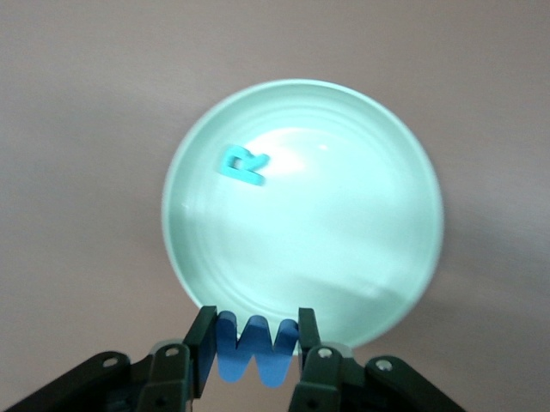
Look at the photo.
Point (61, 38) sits twenty-eight centimetres from the camera.
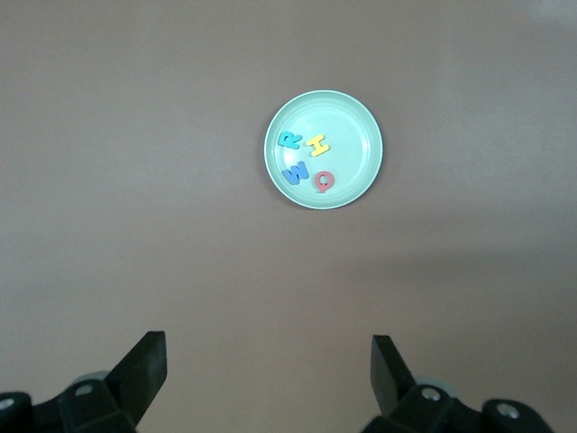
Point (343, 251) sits sixty-three centimetres from the camera.
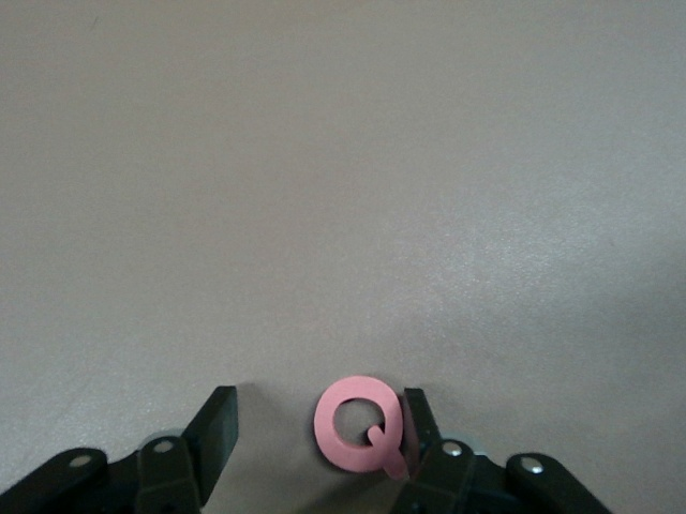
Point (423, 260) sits seventeen centimetres from the camera.
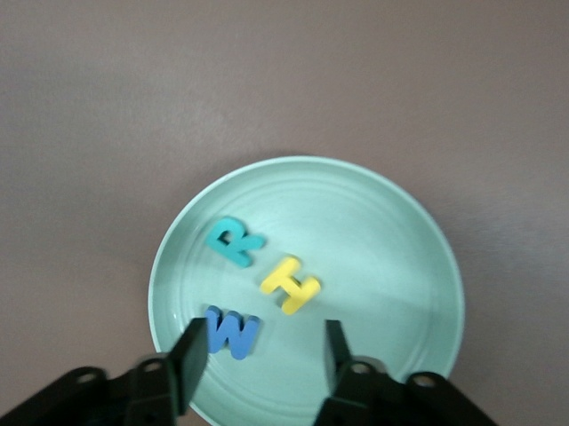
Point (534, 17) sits twenty-one centimetres from the camera.
